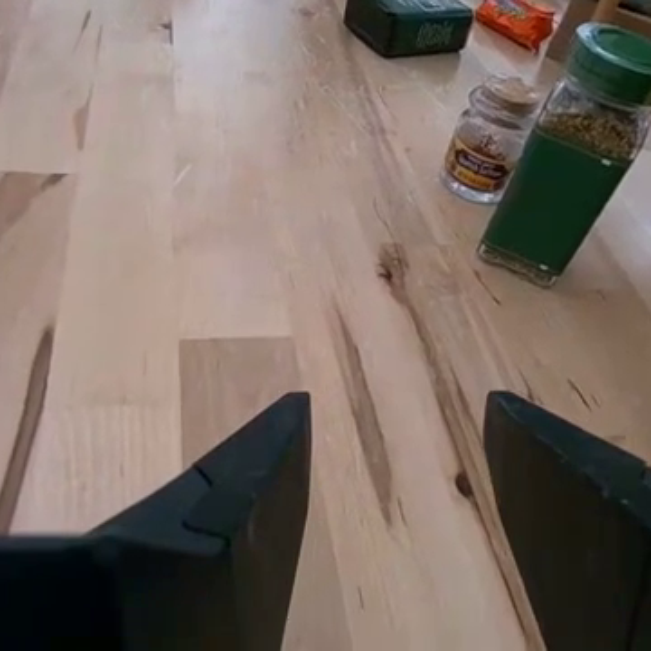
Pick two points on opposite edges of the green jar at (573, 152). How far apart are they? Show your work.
Actual size ≈ 4.0 cm
Endpoints: (532, 133), (622, 175)
Size in the image = √((622 - 532)² + (175 - 133)²) = 99 px
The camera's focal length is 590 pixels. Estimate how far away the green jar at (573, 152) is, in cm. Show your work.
Distance from the camera = focal length × actual size / size in the image = 590 × 4.0 / 99 = 23.8 cm
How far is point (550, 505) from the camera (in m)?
0.080
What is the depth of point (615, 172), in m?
0.239
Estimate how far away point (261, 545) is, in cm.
6.8
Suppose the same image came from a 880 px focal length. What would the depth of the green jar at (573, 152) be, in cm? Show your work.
Distance from the camera = focal length × actual size / size in the image = 880 × 4.0 / 99 = 35.6 cm
